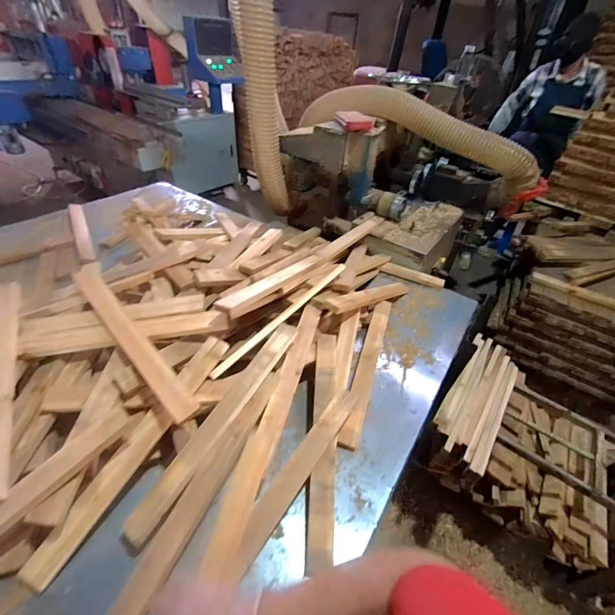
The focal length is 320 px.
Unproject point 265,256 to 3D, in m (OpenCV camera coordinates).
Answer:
(-0.142, -0.170, 1.058)

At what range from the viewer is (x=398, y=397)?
0.868m

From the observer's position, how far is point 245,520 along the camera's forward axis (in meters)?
0.542

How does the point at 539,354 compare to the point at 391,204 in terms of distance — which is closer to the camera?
the point at 391,204

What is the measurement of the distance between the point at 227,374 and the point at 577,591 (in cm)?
149.2

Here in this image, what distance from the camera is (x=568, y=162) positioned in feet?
6.899

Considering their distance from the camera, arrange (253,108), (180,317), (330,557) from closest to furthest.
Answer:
(330,557), (180,317), (253,108)

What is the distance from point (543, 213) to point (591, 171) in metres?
0.341

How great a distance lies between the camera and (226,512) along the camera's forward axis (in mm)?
552

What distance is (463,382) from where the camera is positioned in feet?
3.764

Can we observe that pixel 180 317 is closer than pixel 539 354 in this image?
Yes

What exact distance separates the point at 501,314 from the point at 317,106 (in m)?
1.573

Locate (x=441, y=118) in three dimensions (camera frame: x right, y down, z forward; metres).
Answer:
(0.658, -0.930, 1.553)

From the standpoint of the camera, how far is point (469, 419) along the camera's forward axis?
3.385ft

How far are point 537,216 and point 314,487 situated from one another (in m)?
2.522

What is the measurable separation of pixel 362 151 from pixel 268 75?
486 millimetres

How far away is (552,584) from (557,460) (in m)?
0.453

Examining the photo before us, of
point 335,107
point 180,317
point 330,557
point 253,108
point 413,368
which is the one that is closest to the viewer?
point 330,557

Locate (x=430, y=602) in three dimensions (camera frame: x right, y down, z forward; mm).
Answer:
(100, 240, 257)

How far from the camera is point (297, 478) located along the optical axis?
64.5 cm

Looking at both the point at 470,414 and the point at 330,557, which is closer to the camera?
the point at 330,557

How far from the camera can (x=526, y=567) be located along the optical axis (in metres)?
1.229

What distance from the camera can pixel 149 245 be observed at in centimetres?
102.5
